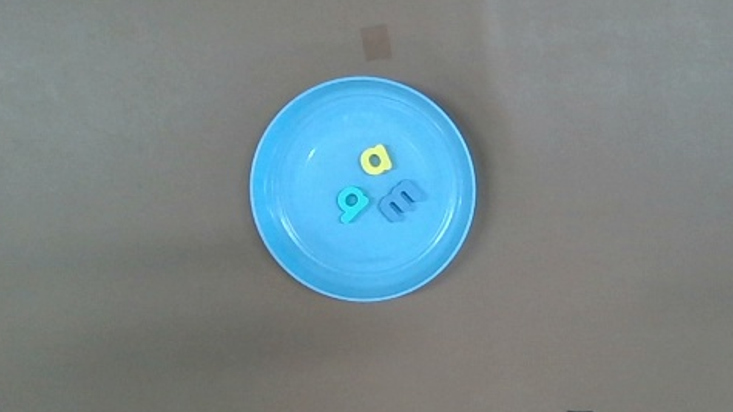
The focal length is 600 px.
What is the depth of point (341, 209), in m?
0.542
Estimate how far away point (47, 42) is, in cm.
53.4
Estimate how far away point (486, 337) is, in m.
0.564
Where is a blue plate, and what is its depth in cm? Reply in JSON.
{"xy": [363, 187], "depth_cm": 54.2}
